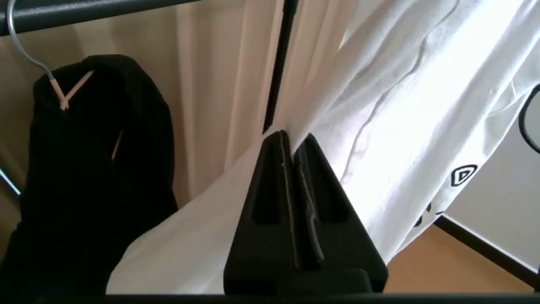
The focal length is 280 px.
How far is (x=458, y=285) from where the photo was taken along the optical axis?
4.088 feet

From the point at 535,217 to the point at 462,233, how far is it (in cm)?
30.8

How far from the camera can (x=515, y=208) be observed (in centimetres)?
115.0

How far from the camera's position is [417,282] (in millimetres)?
1252

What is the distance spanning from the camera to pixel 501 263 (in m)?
1.28

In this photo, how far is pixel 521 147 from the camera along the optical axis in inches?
41.47

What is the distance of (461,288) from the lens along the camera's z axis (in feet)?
4.07

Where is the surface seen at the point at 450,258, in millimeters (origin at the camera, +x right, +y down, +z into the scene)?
(907, 523, 1345)

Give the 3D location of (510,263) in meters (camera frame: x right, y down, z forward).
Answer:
(1.121, 0.510, 1.251)

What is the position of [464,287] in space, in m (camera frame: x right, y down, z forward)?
(0.903, 0.617, 1.245)

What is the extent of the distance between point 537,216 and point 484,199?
0.579ft

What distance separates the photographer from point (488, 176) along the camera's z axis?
46.59 inches

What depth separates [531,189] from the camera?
3.552ft

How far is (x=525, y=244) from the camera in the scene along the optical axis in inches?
46.59
